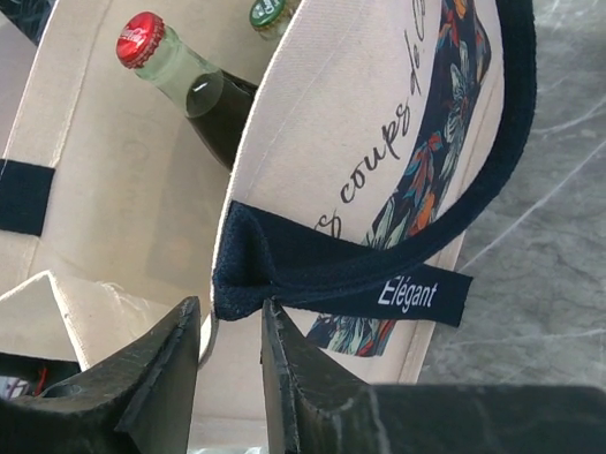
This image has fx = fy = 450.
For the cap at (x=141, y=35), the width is 3 cm.
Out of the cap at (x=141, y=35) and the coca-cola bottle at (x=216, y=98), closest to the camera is the cap.
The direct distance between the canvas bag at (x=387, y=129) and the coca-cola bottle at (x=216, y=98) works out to 10 cm.
